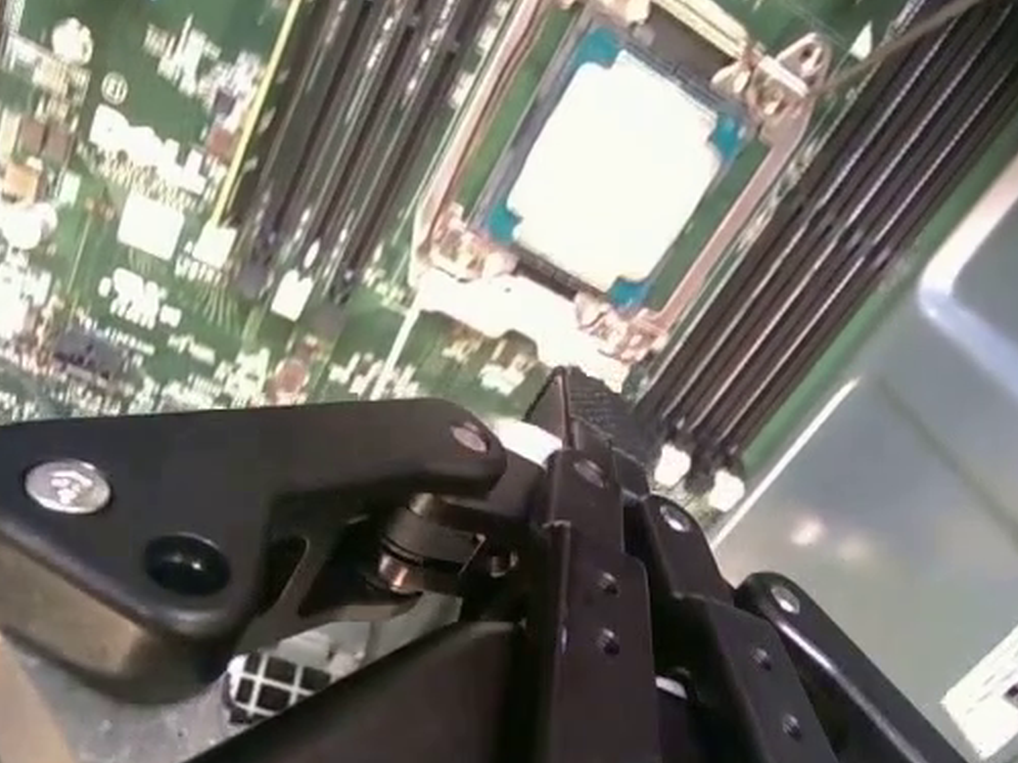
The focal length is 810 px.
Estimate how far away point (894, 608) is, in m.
0.190
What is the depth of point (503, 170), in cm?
19.7
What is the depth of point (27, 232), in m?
0.197
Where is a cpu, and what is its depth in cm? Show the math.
Location: (616, 160)
Edge pixels: (558, 267), (672, 82)
Apparent span = √((672 - 558)² + (267 - 82)²) = 217 px
Physical span ≈ 5.1 cm
Depth = focal length · physical span / apparent span = 810 · 5.1 / 217 = 19.0 cm
